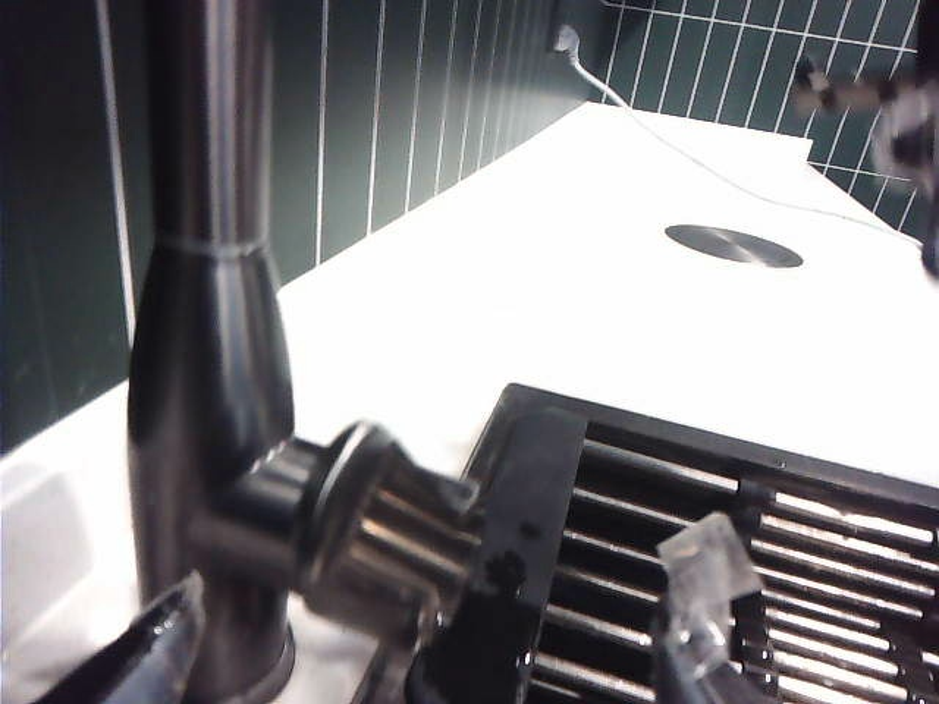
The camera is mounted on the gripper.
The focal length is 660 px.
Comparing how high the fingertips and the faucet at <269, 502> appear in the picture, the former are lower.
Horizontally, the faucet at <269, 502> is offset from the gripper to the left.
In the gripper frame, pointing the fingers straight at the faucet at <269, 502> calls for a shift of 4.3 cm left and 3.1 cm down.
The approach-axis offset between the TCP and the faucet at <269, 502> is 5.9 cm.
